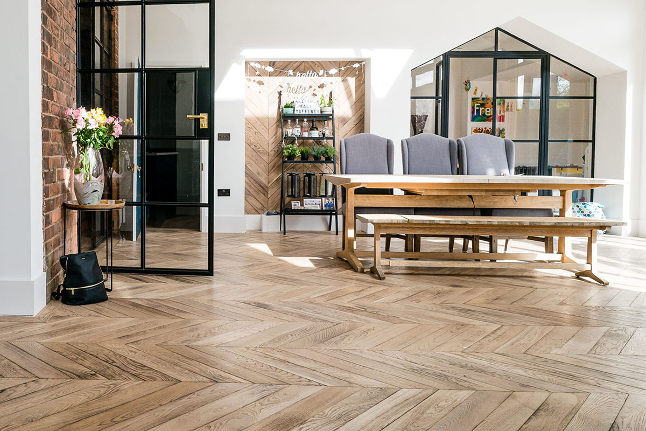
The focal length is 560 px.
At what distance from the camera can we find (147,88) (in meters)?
3.88

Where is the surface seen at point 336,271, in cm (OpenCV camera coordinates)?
(10, 44, 436)

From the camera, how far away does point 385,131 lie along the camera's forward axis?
7.09 meters

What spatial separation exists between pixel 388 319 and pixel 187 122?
6.62 feet

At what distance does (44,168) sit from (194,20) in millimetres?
1497

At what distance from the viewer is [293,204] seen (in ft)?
23.0

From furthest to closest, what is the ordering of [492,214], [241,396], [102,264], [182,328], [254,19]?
[254,19], [492,214], [102,264], [182,328], [241,396]

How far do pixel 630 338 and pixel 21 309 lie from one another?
3.07 metres

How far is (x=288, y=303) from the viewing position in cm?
332

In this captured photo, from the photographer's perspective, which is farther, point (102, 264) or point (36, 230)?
point (102, 264)

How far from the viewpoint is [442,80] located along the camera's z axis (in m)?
7.41

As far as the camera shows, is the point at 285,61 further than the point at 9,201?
Yes

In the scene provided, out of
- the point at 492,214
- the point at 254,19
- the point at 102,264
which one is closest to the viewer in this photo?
the point at 102,264

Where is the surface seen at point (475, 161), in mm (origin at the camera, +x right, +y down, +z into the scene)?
(1483, -526, 5441)

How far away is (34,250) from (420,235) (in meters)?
2.84

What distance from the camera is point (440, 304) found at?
10.9 ft

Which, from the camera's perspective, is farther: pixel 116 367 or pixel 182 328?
pixel 182 328

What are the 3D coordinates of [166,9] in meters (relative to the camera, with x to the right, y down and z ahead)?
(-1.08, -1.42, 3.86)

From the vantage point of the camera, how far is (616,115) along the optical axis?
23.5 feet

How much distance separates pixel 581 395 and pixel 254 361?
1.24 metres

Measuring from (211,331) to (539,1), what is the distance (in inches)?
249

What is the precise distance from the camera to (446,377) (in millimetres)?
2143

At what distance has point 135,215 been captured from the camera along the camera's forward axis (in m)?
3.97
